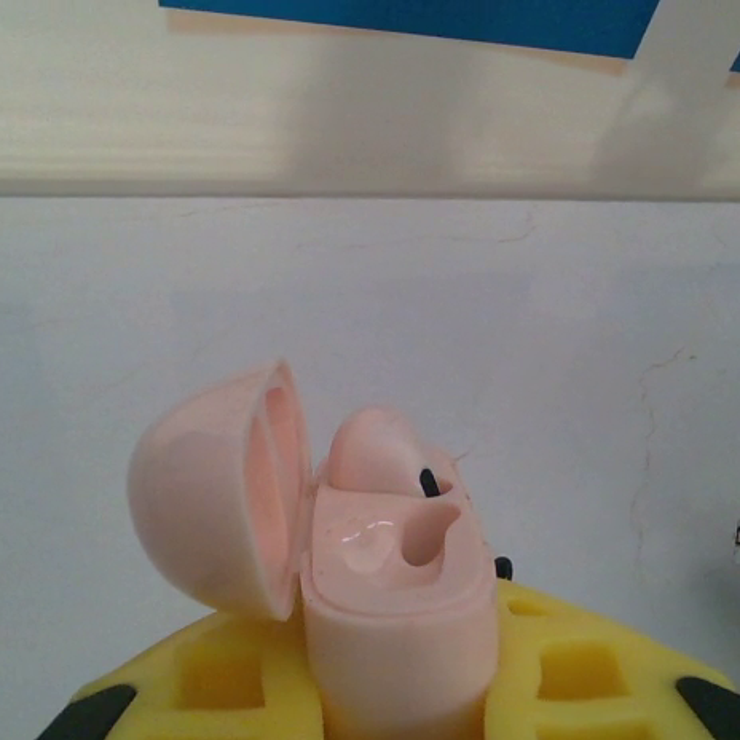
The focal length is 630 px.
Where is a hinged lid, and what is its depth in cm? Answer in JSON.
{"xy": [220, 471], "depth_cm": 6.1}
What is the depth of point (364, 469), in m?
0.080
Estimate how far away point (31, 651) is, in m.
0.251
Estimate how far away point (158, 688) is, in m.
0.063
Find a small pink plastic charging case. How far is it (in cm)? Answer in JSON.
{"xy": [233, 519], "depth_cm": 6.0}
